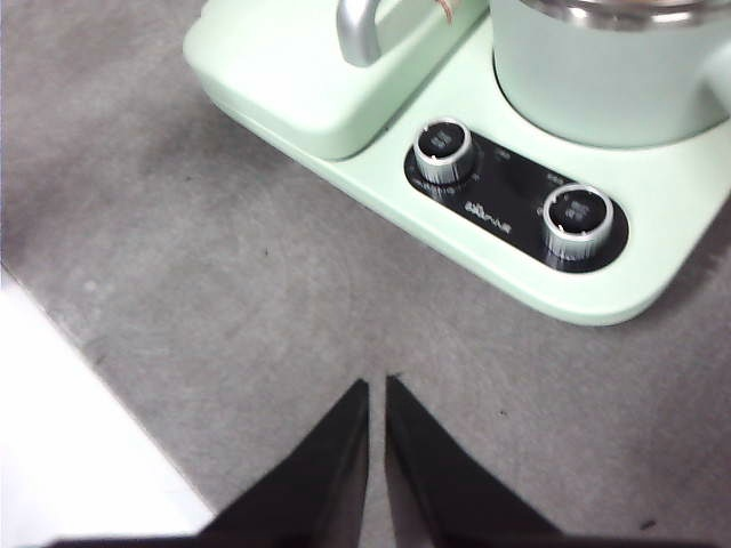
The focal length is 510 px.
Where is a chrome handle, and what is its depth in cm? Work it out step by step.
Location: (359, 46)
Edge pixels: (338, 33), (376, 33)
Size in the image = 376 − 338 = 38 px
Actual size ≈ 2.2 cm
Distance = focal length × actual size ÷ size in the image = 510 × 2.2 ÷ 38 = 29.5 cm
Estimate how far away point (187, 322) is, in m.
0.38
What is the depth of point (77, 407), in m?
0.37
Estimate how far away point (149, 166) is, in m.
0.46
